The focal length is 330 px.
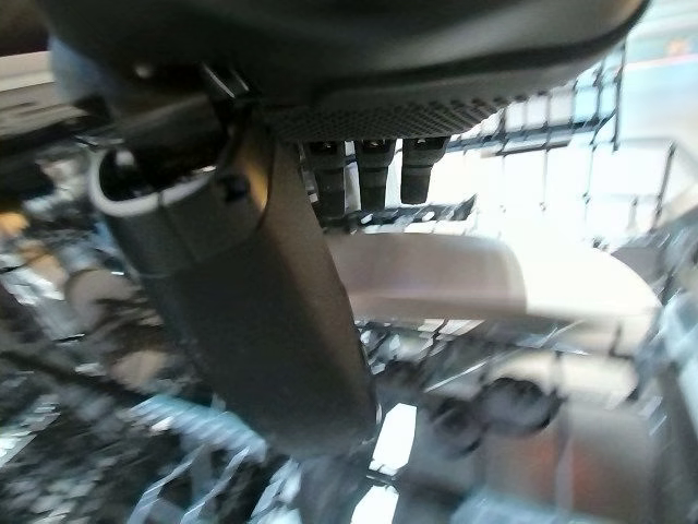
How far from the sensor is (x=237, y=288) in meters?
0.059

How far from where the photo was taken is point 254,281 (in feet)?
0.193

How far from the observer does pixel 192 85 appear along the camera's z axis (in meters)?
0.046

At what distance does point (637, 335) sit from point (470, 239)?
0.166 meters

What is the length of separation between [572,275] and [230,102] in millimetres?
141

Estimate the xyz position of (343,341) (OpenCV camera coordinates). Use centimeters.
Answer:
(-0.1, 1.6, 7.6)

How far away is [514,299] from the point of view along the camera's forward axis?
5.06 inches

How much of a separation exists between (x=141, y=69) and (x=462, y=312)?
0.392ft

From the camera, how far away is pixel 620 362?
21.0cm

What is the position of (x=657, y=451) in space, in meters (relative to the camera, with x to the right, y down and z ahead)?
(0.151, 0.087, 0.160)

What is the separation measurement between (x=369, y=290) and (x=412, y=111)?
0.082 meters

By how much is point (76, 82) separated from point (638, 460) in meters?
0.247

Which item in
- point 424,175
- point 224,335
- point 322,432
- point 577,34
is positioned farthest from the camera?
point 424,175

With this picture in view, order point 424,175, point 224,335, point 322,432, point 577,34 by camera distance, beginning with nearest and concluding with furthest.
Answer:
point 577,34 < point 224,335 < point 322,432 < point 424,175

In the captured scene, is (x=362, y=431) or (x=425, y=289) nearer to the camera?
(x=362, y=431)

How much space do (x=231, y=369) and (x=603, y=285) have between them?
144mm

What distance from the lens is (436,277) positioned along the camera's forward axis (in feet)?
0.436

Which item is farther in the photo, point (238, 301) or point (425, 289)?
point (425, 289)

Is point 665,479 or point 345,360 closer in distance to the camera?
point 345,360

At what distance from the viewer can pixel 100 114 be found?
0.049 m

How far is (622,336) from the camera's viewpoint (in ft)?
0.709

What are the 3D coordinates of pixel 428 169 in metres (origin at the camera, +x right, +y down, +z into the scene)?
(0.030, -0.039, 0.124)

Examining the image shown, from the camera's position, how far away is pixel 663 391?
17.8 centimetres
